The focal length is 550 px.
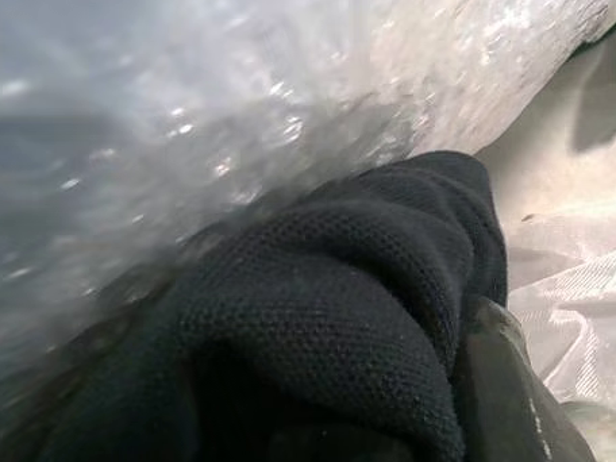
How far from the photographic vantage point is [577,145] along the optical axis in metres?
0.359

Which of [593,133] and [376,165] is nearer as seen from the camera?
[376,165]

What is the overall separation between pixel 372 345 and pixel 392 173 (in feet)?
0.123

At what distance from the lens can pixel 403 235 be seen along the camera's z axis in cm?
6.5

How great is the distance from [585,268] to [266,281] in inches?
12.20

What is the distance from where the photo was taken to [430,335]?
0.066 metres

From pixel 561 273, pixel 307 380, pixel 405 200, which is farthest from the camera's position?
pixel 561 273

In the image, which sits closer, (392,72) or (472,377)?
(472,377)

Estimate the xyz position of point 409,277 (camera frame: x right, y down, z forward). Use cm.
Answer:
(1.2, 0.5, 6.4)

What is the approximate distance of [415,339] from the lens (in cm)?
5.9

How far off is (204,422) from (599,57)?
356mm

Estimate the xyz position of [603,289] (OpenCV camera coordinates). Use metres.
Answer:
(0.174, 0.035, 0.310)

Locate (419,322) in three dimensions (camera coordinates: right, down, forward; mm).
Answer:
(13, 11, 65)

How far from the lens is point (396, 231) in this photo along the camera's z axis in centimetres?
6.5

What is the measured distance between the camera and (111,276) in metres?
0.065

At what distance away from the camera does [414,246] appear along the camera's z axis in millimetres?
65

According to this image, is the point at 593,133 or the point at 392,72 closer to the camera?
the point at 392,72

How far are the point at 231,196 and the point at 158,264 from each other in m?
0.013

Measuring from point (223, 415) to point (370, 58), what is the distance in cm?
5.3

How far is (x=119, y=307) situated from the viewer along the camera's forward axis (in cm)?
6.9

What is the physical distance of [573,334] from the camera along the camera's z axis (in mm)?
315

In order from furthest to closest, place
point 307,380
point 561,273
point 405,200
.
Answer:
point 561,273
point 405,200
point 307,380
